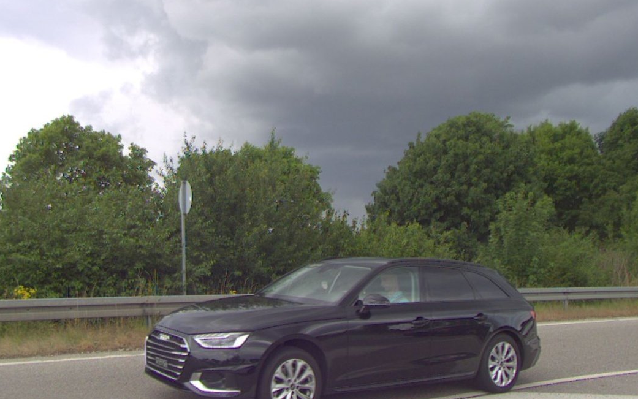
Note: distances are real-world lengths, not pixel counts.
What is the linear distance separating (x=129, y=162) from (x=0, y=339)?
82.1 feet

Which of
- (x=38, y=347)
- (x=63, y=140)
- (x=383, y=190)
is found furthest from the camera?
(x=383, y=190)

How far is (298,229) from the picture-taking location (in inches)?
540

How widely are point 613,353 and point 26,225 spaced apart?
9.94 m

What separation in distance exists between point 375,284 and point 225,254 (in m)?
4.77

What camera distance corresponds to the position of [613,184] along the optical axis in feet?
125

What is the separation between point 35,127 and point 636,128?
34979 millimetres

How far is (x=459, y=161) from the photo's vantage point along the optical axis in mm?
36544

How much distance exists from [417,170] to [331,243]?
75.5 feet

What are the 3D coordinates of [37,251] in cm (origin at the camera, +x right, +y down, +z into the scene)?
(-515, 89, 1038)

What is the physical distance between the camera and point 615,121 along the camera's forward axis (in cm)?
4513

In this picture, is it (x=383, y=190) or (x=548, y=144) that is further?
(x=548, y=144)

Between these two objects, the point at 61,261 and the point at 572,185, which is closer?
the point at 61,261

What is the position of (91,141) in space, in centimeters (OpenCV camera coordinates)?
(-1186, -294, 3034)

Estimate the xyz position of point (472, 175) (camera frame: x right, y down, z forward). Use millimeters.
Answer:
(8340, -1214, 35935)

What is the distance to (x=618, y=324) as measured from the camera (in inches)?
546

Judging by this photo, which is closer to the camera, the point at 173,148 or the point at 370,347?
the point at 370,347

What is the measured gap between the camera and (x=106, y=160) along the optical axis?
3103 centimetres

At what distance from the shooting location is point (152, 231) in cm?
1108

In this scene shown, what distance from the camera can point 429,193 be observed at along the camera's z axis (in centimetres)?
3563

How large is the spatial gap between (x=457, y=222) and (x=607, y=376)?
27.3 metres

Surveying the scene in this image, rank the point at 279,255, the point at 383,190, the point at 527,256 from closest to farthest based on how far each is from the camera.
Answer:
1. the point at 279,255
2. the point at 527,256
3. the point at 383,190

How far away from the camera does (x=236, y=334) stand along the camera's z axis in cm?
595
